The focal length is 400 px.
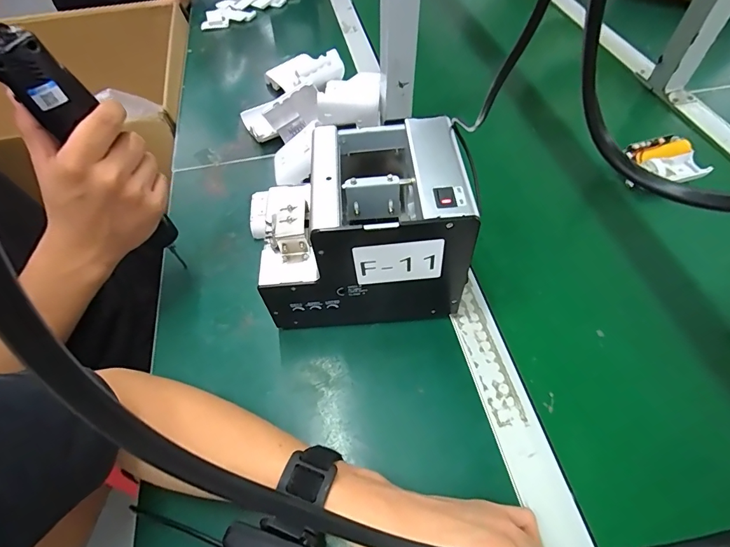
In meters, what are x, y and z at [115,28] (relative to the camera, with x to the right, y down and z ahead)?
(-0.498, -0.488, 0.797)

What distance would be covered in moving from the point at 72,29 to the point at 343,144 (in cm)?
77.2

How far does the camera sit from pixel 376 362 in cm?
38.3

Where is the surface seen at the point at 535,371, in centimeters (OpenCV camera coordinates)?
(16.3, 9.3, 38.1)

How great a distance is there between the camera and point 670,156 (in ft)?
1.61

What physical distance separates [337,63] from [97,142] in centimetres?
38.7

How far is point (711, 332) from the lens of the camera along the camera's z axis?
0.40 metres

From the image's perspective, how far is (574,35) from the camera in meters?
0.94

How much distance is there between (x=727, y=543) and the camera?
13.3cm

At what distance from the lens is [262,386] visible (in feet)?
1.20

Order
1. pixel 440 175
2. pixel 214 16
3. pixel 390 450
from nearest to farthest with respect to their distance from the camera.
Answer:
pixel 440 175 → pixel 390 450 → pixel 214 16

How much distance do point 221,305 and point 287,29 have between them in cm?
72.8

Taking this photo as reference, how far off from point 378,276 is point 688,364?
30.9 centimetres

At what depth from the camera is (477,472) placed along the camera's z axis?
1.066ft

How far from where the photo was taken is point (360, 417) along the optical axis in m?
0.36

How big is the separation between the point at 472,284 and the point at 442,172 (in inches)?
6.21

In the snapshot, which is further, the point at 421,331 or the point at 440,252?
the point at 421,331

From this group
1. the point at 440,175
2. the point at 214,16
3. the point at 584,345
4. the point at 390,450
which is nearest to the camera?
the point at 440,175

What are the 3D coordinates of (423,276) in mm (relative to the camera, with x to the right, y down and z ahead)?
(50, 2, 340)

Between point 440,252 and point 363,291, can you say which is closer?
point 440,252

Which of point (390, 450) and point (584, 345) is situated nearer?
point (390, 450)

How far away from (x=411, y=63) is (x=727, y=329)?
45.5 centimetres

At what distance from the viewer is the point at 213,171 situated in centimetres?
54.9
